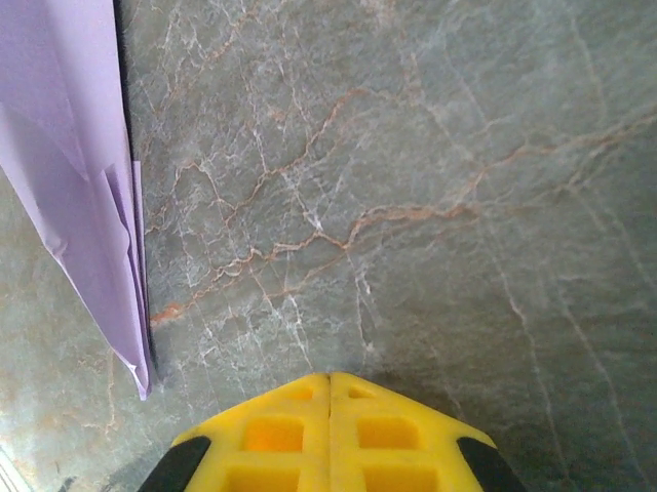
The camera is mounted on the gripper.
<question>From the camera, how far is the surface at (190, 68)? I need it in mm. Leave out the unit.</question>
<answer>122</answer>
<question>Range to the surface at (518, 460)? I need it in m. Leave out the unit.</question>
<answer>0.072</answer>
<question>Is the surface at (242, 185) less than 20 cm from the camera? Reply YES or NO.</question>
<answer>YES</answer>
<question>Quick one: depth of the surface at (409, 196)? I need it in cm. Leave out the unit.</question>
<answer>8.0</answer>
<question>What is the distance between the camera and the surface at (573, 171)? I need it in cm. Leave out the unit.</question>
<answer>6.1</answer>
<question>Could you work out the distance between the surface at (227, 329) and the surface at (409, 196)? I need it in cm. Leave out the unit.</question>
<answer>7.6</answer>
